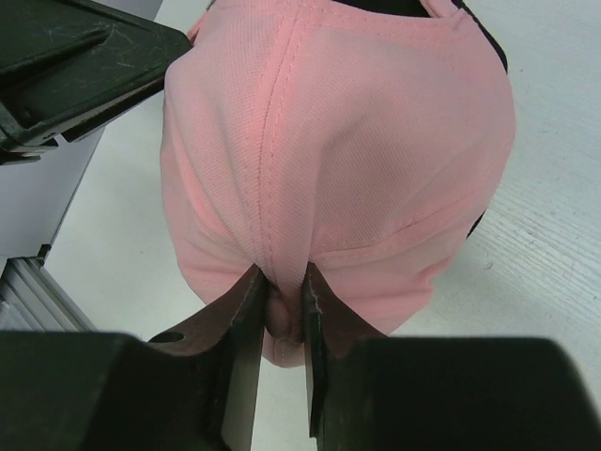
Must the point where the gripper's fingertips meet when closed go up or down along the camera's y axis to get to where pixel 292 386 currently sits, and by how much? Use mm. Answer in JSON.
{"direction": "down", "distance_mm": 146}

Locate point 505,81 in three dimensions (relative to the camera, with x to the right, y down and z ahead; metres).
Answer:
(0.089, -0.065, 0.159)

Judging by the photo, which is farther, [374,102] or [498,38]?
[498,38]

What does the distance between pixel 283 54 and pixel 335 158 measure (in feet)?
0.12

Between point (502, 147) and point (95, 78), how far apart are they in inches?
6.84

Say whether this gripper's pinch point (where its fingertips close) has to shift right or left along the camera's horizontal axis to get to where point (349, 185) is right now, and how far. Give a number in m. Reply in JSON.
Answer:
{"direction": "right", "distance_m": 0.023}

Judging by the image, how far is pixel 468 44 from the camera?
144mm

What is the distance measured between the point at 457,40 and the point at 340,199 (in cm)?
7.9

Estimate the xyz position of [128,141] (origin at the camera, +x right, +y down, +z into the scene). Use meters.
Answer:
(-0.232, -0.121, 0.491)

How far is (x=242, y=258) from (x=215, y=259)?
0.02 meters

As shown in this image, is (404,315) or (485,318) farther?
(485,318)

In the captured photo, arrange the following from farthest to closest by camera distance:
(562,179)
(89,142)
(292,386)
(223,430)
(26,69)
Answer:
(89,142) > (292,386) > (562,179) > (26,69) > (223,430)

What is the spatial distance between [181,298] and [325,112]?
383 millimetres

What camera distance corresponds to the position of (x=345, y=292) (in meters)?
0.15

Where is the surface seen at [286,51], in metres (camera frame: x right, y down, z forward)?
(-0.004, -0.056, 0.115)

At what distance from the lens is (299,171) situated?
11.5 centimetres

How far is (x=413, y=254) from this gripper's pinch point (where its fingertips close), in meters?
0.05

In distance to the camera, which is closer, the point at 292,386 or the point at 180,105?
the point at 180,105

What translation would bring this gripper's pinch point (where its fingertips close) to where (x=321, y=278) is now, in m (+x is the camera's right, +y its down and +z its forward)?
(0.013, 0.000, -0.024)

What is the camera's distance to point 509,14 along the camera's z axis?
1.012 ft

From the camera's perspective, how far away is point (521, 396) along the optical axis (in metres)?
0.03

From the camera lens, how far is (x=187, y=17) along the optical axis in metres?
0.45

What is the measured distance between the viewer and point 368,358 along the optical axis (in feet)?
0.12

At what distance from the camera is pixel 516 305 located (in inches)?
11.91

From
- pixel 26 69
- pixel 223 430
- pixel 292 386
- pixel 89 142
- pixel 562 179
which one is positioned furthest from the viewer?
pixel 89 142

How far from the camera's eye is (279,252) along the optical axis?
124 millimetres

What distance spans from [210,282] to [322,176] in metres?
0.08
